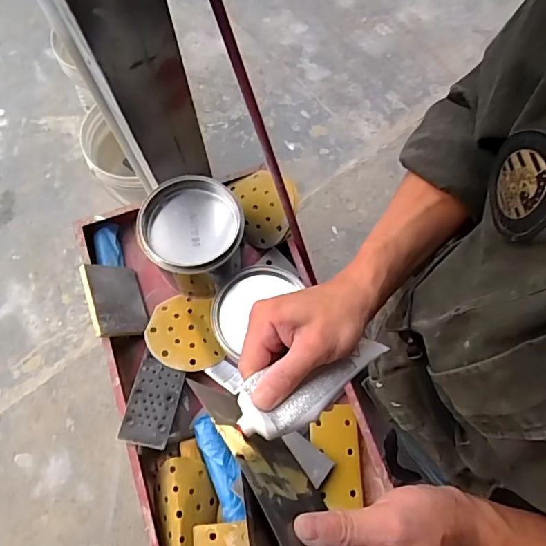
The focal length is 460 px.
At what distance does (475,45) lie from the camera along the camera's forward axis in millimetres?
1700

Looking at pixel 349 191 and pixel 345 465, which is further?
pixel 349 191

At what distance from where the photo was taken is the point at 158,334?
731 millimetres

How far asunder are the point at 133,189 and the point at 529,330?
3.715ft

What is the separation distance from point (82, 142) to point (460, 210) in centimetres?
121.2

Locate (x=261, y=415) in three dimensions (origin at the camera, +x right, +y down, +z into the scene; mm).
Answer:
(-8, 96, 310)

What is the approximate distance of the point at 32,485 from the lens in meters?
1.303

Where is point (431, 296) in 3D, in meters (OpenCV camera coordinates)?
(0.124, 0.019, 0.362)

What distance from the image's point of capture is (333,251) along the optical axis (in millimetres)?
1494

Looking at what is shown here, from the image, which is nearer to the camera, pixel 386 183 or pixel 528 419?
pixel 528 419

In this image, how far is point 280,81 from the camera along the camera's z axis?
169.3 centimetres

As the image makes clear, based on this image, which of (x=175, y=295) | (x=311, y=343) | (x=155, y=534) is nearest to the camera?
(x=311, y=343)

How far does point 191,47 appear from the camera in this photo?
172.8cm

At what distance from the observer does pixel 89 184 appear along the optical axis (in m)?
1.583

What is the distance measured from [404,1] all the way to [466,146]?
1.704 metres

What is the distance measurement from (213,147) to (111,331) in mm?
1055

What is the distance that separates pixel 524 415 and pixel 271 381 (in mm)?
160

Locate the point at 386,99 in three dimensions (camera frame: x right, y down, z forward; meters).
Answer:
(0.409, -0.629, 1.670)

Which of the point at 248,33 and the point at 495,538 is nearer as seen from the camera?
the point at 495,538

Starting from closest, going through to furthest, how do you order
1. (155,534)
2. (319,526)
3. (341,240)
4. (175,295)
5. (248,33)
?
(319,526), (155,534), (175,295), (341,240), (248,33)

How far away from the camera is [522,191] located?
11.47 inches

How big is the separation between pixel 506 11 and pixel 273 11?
892 mm

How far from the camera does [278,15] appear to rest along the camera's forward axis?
1.750m
